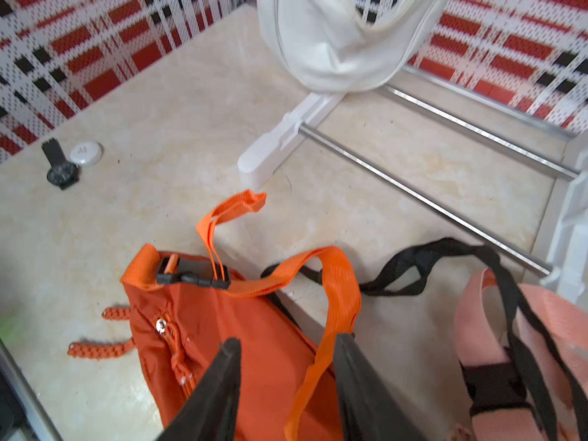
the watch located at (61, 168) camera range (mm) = 369
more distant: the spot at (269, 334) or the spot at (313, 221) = spot at (313, 221)
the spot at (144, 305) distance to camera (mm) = 230
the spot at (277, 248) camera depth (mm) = 334
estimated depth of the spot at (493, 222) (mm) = 358
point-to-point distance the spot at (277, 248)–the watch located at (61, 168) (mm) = 359
